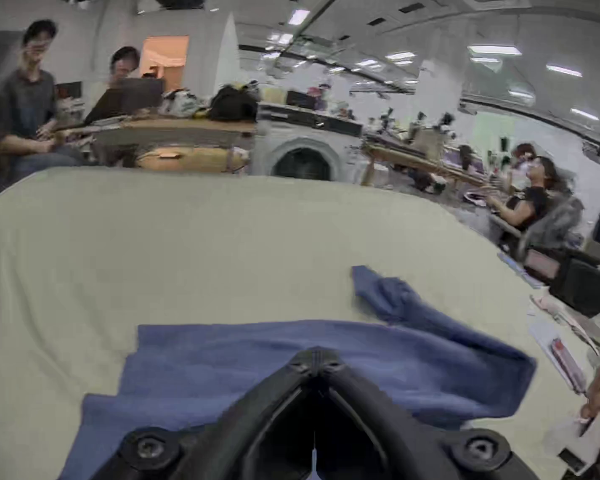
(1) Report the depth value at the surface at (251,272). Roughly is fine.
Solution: I'd say 40 cm.
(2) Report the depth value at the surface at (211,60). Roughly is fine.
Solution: I'd say 433 cm.
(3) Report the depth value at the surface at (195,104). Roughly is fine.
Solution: I'd say 95 cm.
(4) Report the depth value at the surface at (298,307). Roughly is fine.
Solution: I'd say 35 cm.
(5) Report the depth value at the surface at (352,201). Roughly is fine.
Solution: I'd say 84 cm.
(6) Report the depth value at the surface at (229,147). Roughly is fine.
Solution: I'd say 115 cm.
